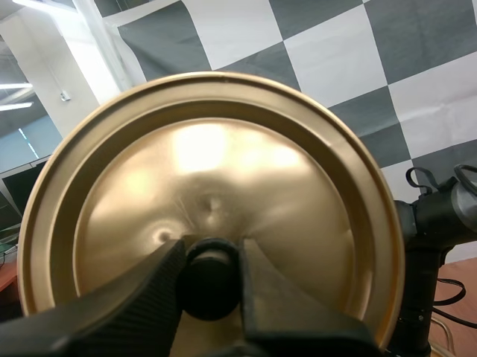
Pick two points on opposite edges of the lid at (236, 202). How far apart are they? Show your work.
Physical span ≈ 17.7 cm
Opposite edges: (36, 184), (396, 218)
Span in pixels = √((396 - 36)² + (218 - 184)²) = 362 px
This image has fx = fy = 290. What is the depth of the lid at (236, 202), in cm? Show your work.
Depth = focal length · physical span / span in pixels = 290 · 17.7 / 362 = 14.2 cm
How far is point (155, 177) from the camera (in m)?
0.14
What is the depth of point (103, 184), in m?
0.15
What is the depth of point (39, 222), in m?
0.14
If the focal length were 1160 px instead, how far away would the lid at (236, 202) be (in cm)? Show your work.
Depth = focal length · physical span / span in pixels = 1160 · 17.7 / 362 = 56.7 cm
